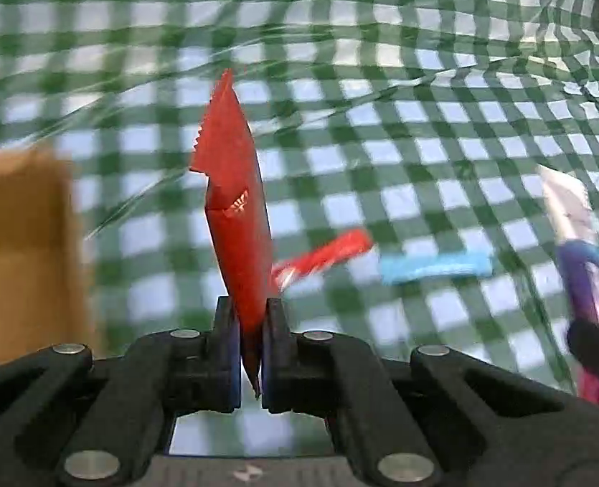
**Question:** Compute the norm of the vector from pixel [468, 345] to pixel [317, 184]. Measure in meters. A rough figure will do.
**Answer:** ~0.19 m

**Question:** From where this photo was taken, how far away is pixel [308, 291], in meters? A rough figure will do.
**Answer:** ~0.42 m

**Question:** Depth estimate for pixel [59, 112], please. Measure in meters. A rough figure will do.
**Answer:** ~0.46 m

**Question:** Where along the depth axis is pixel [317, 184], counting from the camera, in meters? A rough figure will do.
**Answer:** ~0.48 m

